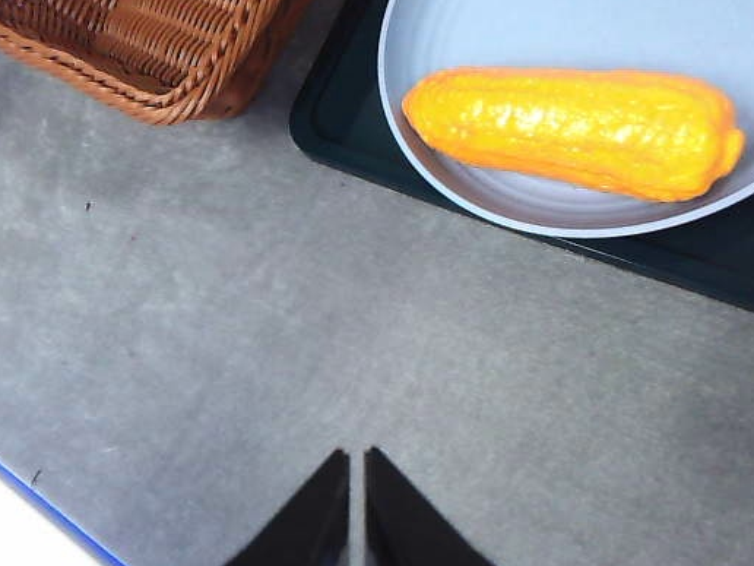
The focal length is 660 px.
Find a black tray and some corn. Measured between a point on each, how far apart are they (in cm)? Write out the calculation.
Black tray: at (743, 256), depth ≈ 25.7 cm
Corn: at (626, 132), depth ≈ 24.2 cm
Gap across the image ≈ 6.8 cm
Depth gap = 25.7 - 24.2 = 1.5 cm
Distance = √(gap across the image² + depth gap²) = √(6.8² + 1.5²) = 7.0 cm
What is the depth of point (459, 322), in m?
0.297
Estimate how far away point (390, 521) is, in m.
0.090
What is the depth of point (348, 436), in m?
0.303
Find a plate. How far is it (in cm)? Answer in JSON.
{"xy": [726, 22], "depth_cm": 27.9}
